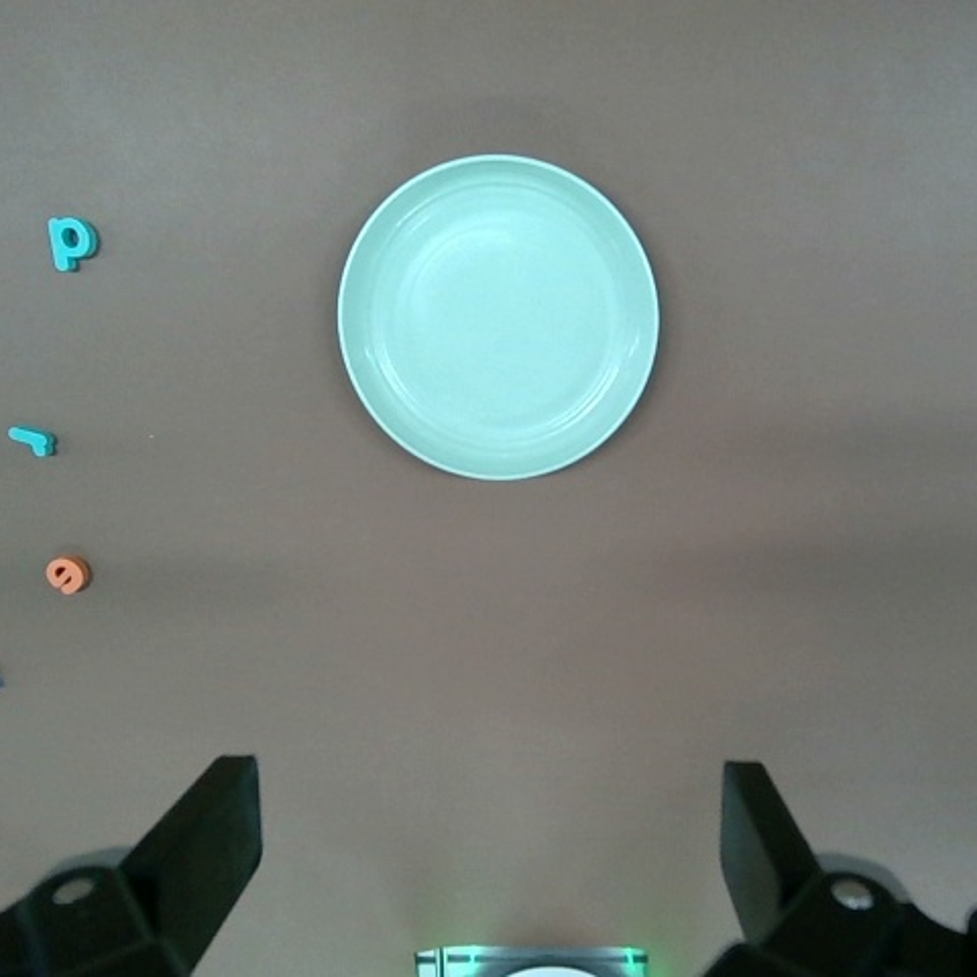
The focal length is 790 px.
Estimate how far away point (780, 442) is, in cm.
53.4
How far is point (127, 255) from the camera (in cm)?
50.1
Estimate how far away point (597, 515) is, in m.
0.549
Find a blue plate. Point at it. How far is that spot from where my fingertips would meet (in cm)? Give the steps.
Where the fingertips would meet: pixel (498, 778), depth ≈ 16.4 cm
Blue plate: pixel (497, 300), depth ≈ 50.4 cm
Ahead = object depth - fingertip depth = 50.4 - 16.4 = 34.0 cm
Right of the fingertips ≈ -2.3 cm
Down from the fingertips ≈ -18.2 cm
Straight-line distance = √(ahead² + right² + down²) = √(34.0² + (-2.3)² + (-18.2)²) = 38.6 cm
